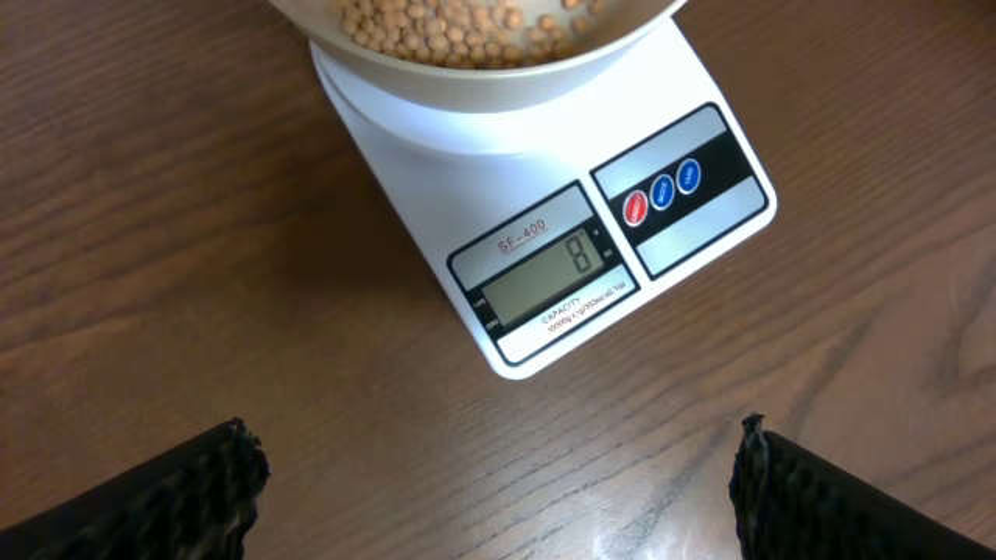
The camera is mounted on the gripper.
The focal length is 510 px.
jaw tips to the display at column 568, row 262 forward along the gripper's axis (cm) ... 12.7
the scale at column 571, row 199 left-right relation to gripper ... right
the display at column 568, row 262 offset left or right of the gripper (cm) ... right by 2.9
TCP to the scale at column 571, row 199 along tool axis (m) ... 0.139
